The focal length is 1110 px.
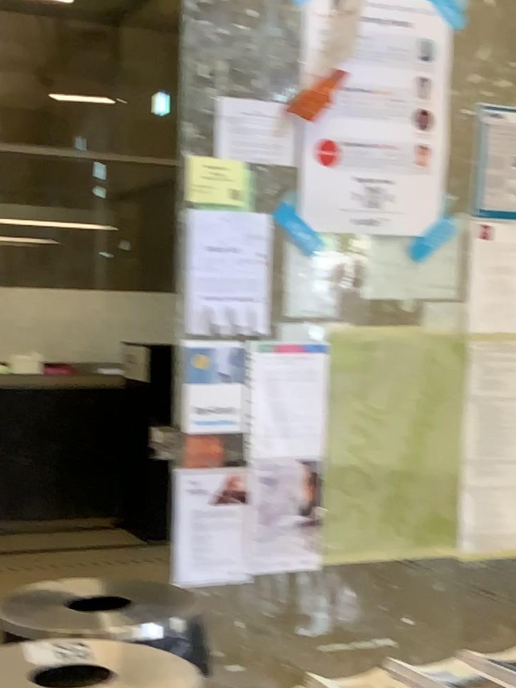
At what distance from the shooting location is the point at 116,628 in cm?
178

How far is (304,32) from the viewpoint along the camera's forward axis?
2.81m

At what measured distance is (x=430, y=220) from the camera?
2.98m

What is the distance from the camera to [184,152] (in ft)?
8.91

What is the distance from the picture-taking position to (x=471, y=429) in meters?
3.06

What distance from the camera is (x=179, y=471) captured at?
2731mm

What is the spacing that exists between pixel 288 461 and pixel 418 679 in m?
0.67

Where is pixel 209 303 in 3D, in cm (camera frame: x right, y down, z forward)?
(-12, -10, 272)

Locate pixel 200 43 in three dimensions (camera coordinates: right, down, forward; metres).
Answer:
(-0.14, -0.71, 2.71)

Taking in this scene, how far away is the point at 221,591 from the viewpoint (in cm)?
278

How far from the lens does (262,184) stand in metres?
2.78

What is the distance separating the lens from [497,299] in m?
3.08

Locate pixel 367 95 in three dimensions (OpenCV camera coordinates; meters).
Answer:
(0.27, -0.62, 2.85)
